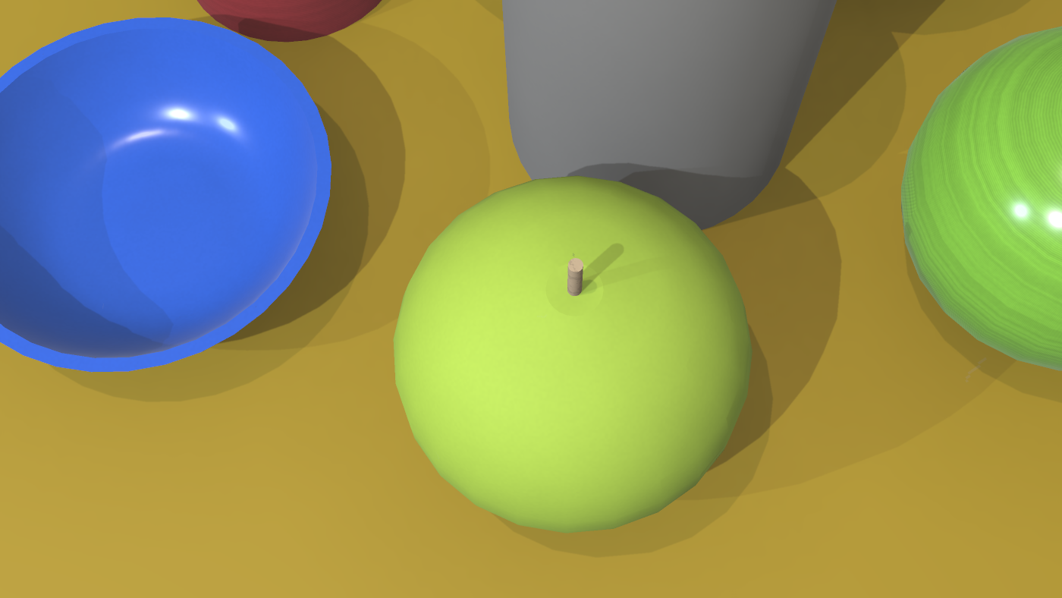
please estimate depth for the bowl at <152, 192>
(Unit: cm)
around 28.9 cm

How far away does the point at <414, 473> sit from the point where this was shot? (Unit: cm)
around 26.7 cm

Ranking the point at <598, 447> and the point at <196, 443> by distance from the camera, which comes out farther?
the point at <196, 443>

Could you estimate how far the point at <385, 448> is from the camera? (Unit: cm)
around 26.9 cm

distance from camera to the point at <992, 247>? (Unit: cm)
around 23.3 cm

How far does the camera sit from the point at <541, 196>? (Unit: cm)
around 22.8 cm

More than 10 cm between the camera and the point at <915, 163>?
yes

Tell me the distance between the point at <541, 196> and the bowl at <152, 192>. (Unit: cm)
around 10.9 cm

